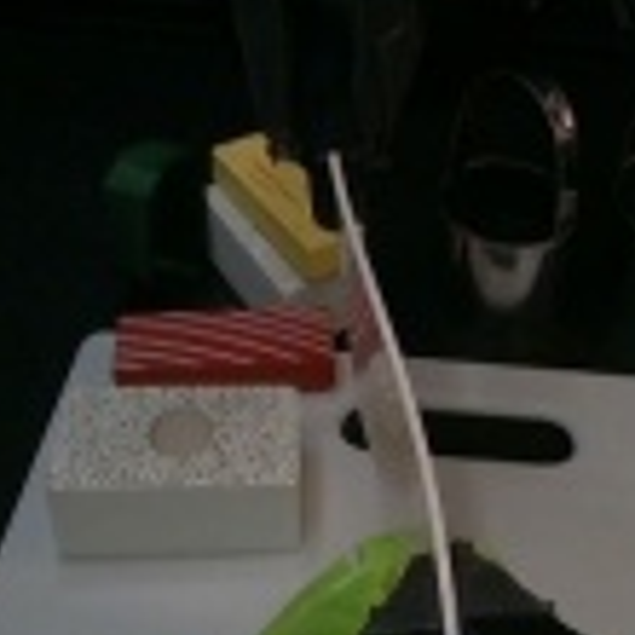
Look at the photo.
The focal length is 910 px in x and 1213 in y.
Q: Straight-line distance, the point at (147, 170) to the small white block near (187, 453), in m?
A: roughly 0.138 m
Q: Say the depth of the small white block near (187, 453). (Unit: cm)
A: roughly 29.3 cm
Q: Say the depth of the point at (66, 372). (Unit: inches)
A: roughly 14.5 in
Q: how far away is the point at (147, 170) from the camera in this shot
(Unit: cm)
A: roughly 40.3 cm
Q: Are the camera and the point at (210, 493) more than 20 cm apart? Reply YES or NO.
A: YES
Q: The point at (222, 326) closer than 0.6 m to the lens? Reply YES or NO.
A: YES
